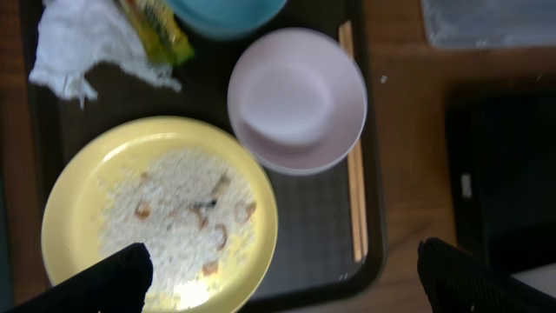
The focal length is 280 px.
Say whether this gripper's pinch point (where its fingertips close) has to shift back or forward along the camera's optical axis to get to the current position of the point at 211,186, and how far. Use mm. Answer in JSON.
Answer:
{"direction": "forward", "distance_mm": 162}

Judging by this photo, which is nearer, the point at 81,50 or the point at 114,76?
the point at 81,50

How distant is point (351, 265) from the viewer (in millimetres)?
290

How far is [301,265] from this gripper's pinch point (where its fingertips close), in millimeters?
199

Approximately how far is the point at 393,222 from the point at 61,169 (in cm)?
32.0

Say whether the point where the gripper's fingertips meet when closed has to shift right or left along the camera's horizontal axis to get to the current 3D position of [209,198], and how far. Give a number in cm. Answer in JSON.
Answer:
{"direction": "left", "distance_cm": 6.3}

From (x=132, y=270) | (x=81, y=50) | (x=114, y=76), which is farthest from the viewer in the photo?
(x=114, y=76)

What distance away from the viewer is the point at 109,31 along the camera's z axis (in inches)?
8.85

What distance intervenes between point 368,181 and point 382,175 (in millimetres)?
19

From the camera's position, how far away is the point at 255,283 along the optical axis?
0.252 m

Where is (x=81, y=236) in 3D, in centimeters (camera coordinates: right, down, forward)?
(-16.7, 6.7, 23.5)

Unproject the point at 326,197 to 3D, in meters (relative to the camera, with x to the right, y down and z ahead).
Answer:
(0.046, 0.041, 0.285)

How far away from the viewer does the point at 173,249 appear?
0.817 feet

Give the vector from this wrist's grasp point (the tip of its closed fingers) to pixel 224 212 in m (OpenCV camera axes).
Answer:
(-0.050, 0.017, 0.164)

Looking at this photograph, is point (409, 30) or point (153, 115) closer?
point (153, 115)

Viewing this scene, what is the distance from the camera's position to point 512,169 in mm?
334

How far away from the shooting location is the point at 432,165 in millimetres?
314

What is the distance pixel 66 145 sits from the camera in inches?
9.33

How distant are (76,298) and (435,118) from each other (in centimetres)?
34.5

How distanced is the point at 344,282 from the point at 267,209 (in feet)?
0.376

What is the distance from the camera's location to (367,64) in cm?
30.0

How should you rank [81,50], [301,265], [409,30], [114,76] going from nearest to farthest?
[81,50], [114,76], [301,265], [409,30]

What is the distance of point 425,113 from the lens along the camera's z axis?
0.314m

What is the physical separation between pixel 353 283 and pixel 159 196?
21.0 centimetres

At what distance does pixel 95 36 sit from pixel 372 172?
0.279m

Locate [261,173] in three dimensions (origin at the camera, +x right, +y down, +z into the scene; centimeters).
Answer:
(-1.7, 1.5, 25.6)

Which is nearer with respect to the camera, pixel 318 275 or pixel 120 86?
pixel 120 86
